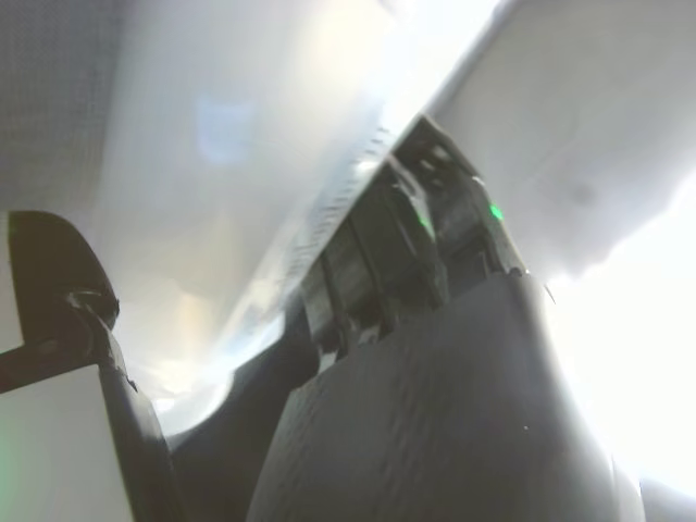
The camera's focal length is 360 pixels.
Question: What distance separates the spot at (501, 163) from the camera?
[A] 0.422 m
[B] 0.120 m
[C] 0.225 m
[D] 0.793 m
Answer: A

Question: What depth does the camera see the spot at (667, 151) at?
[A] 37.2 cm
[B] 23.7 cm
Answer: A

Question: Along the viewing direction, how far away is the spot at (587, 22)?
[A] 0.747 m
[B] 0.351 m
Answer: B

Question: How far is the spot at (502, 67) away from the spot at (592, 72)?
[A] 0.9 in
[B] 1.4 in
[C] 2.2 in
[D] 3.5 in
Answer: D

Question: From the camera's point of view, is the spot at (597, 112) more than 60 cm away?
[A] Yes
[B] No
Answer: B

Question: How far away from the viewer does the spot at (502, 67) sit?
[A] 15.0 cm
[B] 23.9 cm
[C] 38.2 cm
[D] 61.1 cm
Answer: C

